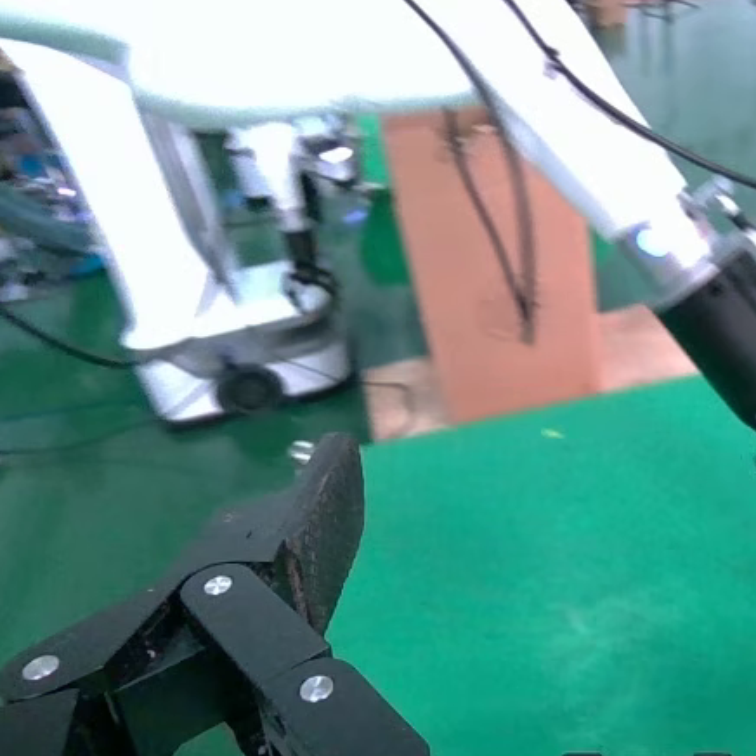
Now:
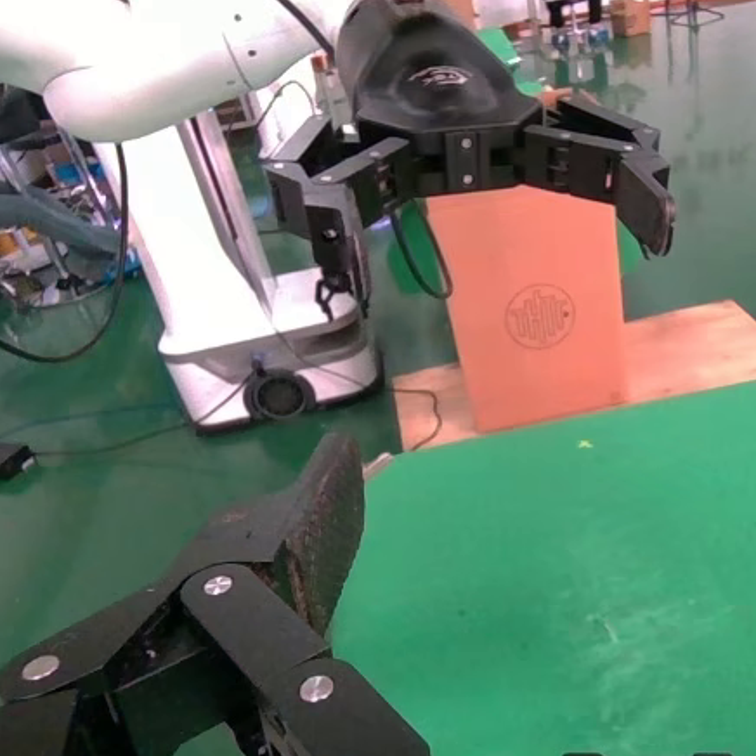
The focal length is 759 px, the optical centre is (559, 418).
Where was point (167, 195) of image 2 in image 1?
[133, 188]
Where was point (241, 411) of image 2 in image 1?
[212, 406]
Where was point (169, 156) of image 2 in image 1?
[133, 148]
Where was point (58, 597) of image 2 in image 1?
[23, 597]
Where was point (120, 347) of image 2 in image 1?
[84, 343]
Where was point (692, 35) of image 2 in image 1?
[667, 27]
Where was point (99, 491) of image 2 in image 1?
[65, 489]
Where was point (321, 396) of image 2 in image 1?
[293, 389]
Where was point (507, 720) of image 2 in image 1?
[472, 712]
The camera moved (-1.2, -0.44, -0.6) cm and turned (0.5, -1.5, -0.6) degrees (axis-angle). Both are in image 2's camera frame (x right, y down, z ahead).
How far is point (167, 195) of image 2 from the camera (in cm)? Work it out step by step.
In image 1: (133, 188)
Lens distortion: small
Without the rotation = (133, 188) rotated by (-0.5, 1.5, 0.6) degrees = (162, 194)
Parallax in x = 162 - 167 = -5 px, too small to triangulate
Estimated depth ≈ 157.7 cm
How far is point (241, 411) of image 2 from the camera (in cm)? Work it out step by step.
In image 1: (212, 406)
Lens distortion: small
Without the rotation = (212, 406) rotated by (-0.5, 1.5, 0.6) degrees = (236, 409)
Parallax in x = 236 - 241 = -5 px, too small to triangulate
Estimated depth ≈ 177.1 cm
